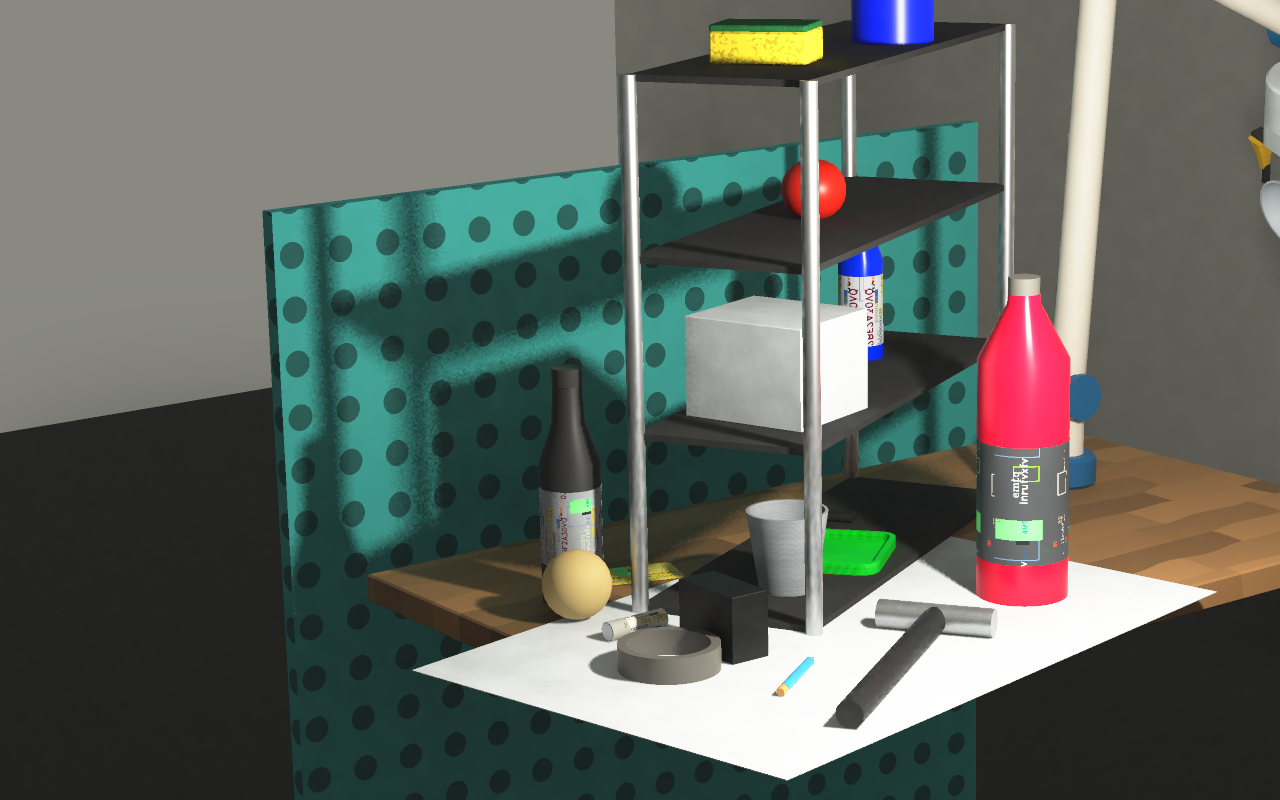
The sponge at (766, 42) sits two hundred sixty-one centimetres from the camera.
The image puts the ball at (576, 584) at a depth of two hundred sixty-three centimetres.
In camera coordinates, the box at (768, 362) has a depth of two hundred sixty-four centimetres.
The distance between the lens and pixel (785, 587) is two hundred seventy centimetres.
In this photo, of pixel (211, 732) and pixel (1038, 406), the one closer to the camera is pixel (1038, 406).
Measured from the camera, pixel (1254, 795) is four hundred forty-five centimetres away.
